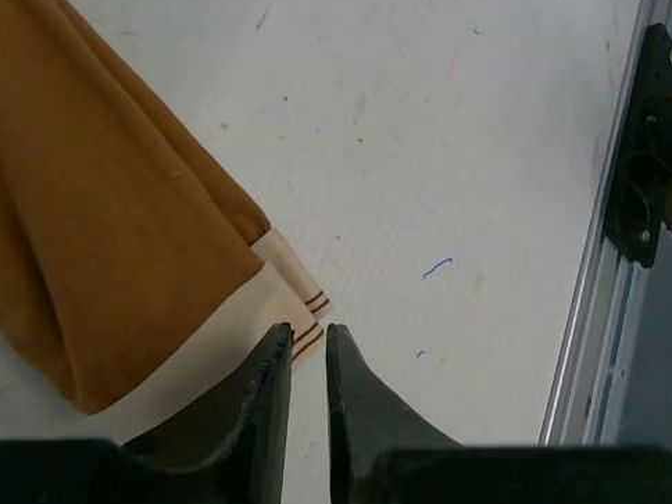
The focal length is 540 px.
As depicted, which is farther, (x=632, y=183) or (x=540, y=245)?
(x=632, y=183)

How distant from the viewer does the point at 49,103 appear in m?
0.148

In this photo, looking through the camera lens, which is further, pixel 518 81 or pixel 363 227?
pixel 518 81

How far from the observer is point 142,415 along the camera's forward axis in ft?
0.557

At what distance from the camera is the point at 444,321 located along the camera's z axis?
281mm

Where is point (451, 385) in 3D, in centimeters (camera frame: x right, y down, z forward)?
(6.1, 7.0, 28.4)

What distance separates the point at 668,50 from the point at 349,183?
374mm

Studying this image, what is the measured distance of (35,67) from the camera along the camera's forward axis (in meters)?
0.148

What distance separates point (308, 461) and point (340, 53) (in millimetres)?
175

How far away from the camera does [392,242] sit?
0.844 feet

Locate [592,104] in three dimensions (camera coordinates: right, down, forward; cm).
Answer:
(18.7, -10.7, 38.9)

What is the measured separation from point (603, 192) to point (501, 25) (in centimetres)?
15.3

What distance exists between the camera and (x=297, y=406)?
0.222 m

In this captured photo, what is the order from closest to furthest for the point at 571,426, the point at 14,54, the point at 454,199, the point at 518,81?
the point at 14,54 → the point at 454,199 → the point at 518,81 → the point at 571,426

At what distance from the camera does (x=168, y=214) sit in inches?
6.23

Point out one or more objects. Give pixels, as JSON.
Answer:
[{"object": "waistband", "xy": [263, 299]}]

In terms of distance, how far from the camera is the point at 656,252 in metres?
0.442

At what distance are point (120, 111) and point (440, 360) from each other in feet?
0.641
